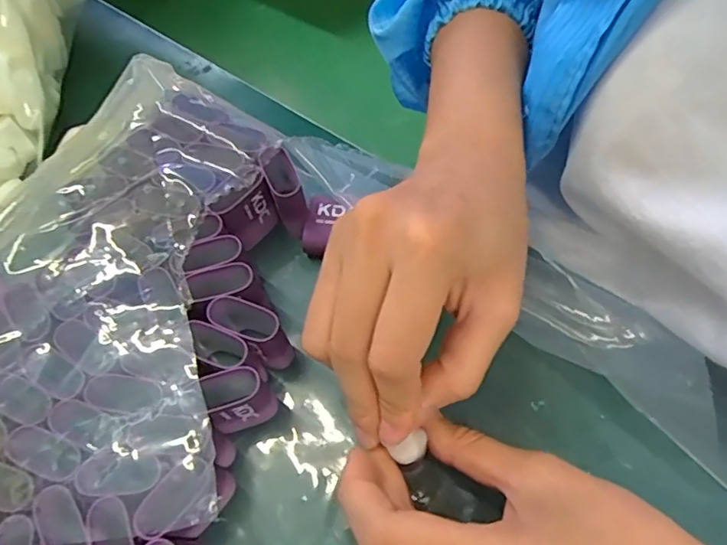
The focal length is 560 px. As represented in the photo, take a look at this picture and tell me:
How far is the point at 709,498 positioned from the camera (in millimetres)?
246

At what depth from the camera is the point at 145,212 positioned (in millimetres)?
282

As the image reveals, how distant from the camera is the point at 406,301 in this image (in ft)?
0.62

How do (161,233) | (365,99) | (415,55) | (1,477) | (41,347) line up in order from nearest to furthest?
(1,477) → (41,347) → (161,233) → (415,55) → (365,99)

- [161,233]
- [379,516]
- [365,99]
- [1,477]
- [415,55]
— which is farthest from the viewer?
[365,99]

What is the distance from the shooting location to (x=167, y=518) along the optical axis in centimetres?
21.9

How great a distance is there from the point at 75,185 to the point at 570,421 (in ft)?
0.89

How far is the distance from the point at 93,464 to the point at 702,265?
0.25 m

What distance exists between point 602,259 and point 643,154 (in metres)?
0.09

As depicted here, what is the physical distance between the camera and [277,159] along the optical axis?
296 millimetres

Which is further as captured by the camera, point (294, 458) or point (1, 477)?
point (294, 458)

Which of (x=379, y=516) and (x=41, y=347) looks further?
(x=41, y=347)

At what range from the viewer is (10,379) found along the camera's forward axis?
0.25m

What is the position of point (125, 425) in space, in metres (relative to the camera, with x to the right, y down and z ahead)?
(-0.100, 0.064, 0.236)

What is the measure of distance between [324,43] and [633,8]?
1.20m

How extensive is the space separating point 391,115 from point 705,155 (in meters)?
1.14

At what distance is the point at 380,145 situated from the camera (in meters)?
1.31

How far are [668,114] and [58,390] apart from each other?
270mm

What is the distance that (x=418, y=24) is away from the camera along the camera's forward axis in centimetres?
32.8

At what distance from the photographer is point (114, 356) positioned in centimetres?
25.0

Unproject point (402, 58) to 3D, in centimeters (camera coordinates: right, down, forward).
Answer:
(2.4, -13.0, 34.3)

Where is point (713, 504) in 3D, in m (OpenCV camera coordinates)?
(0.152, 0.101, 0.245)

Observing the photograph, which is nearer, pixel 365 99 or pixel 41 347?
pixel 41 347
